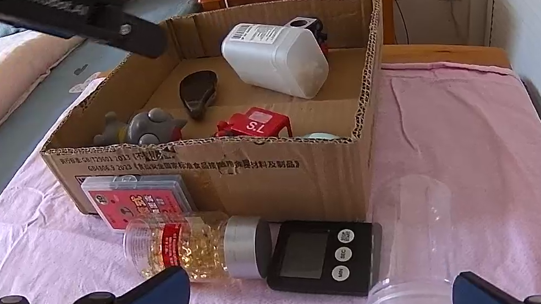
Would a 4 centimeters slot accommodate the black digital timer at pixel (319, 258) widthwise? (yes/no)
no
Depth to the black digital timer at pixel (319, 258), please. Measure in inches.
10.1
